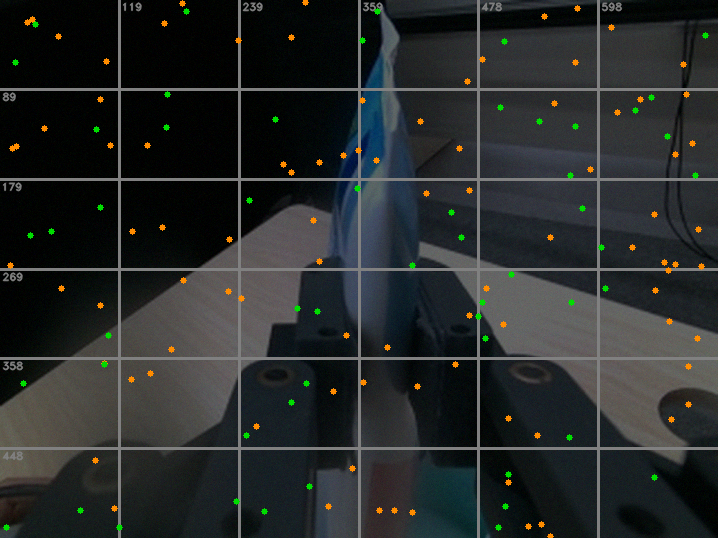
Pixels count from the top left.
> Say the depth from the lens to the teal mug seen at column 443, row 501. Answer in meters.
roughly 0.326 meters
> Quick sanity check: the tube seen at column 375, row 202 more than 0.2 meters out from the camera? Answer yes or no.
no
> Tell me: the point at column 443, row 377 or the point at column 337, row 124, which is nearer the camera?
the point at column 443, row 377
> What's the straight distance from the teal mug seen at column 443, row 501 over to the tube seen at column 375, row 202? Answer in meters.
roughly 0.300 meters
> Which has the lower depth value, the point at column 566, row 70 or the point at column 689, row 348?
the point at column 689, row 348
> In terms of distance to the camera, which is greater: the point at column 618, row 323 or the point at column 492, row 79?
the point at column 492, row 79
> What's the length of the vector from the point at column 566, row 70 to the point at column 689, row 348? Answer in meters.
roughly 1.187 meters
